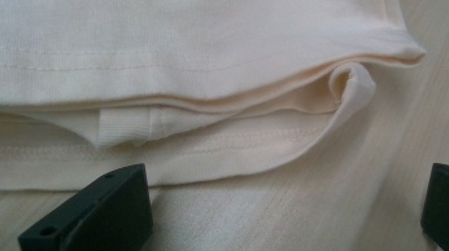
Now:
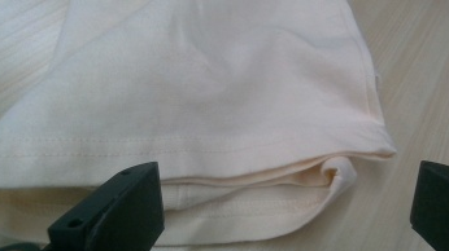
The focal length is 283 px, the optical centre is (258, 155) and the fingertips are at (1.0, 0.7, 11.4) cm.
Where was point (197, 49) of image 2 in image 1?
out of view
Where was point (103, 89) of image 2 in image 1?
out of view
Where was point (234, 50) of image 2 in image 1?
out of view
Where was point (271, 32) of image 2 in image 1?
out of view
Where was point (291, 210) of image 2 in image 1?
[294, 138]
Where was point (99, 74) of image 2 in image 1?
out of view
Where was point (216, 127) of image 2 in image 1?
[195, 42]
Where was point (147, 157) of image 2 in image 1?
[106, 73]
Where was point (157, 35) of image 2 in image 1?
out of view
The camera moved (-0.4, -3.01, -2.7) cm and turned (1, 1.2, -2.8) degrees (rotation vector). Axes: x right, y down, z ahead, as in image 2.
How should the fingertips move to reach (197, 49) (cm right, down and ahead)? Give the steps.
Match in image 1: out of view, so can't triangulate
Depth ≈ 14.2 cm
Right of the camera = (x − centre x) × depth / focal length = (197 − 258) × 14.2 / 283 = -3.1 cm
Down from the camera = (y − centre y) × depth / focal length = (49 − 155) × 14.2 / 283 = -5.3 cm
Offset = (right, down, depth) − fingertips = (-3.1, -5.3, 14.2) − (1.0, 0.7, 11.4) = (-4.1, -6.0, 2.8) cm
Would closing now pinch that exact spot? no
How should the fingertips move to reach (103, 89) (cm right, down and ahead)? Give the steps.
Match in image 1: out of view, so can't triangulate
Depth ≈ 12.5 cm
Right of the camera = (x − centre x) × depth / focal length = (103 − 258) × 12.5 / 283 = -6.8 cm
Down from the camera = (y − centre y) × depth / focal length = (89 − 155) × 12.5 / 283 = -2.9 cm
Offset = (right, down, depth) − fingertips = (-6.8, -2.9, 12.5) − (1.0, 0.7, 11.4) = (-7.8, -3.6, 1.1) cm
Would closing now pinch that exact spot? no
